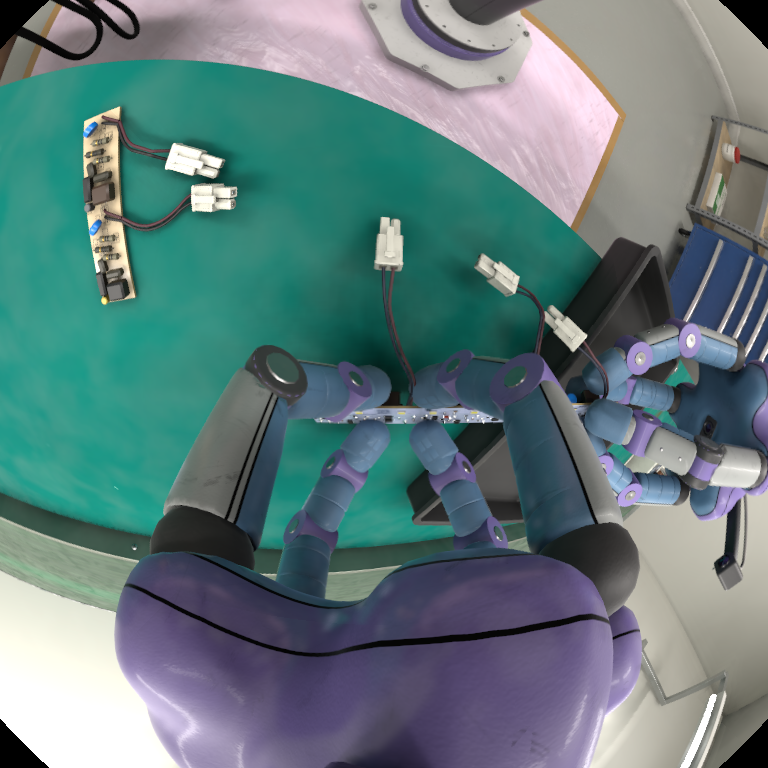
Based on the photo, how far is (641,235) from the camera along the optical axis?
41.11 inches

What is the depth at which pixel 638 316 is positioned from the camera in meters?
0.22

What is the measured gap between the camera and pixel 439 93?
58.0 centimetres

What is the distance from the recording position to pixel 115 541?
0.648 ft

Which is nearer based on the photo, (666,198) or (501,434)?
(501,434)

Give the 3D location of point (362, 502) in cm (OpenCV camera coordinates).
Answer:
(-1.9, 10.7, 26.3)

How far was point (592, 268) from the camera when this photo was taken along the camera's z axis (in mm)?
173

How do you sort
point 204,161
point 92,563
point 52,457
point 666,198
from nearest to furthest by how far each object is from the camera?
1. point 204,161
2. point 52,457
3. point 92,563
4. point 666,198

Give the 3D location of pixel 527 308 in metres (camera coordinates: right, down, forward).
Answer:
(0.093, -0.049, 0.179)

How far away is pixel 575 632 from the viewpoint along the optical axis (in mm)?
19

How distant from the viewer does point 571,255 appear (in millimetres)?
162

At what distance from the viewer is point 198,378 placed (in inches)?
5.78

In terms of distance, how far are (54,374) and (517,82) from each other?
4.018 feet

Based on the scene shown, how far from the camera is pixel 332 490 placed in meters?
0.15

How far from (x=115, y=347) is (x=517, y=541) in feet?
1.86

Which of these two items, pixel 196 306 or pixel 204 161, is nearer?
pixel 204 161

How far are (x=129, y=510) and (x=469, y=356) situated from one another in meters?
0.30

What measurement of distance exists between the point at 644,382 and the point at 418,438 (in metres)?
0.20

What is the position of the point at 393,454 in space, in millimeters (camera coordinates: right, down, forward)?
(7, 54, 230)

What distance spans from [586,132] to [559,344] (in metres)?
1.23

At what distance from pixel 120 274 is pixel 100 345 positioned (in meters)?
0.05

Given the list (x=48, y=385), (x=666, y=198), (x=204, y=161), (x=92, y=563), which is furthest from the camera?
(x=666, y=198)
